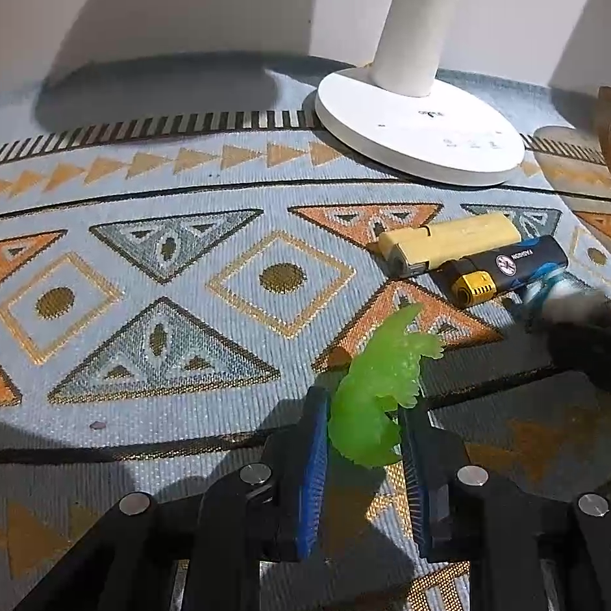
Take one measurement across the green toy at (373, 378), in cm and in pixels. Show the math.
Actual size: about 2.2 cm
Edge pixels: (349, 368), (417, 396)
Size in the image = sqrt((417 - 349)^2 + (396 - 368)^2) = 74 px
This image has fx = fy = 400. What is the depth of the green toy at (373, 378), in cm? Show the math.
Distance = focal length * actual size / size in the image = 400 * 2.2 / 74 = 11.9 cm
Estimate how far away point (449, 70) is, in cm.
34.6
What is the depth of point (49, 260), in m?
0.141
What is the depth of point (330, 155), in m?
0.229
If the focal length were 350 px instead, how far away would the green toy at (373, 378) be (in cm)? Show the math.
Distance = focal length * actual size / size in the image = 350 * 2.2 / 74 = 10.4 cm
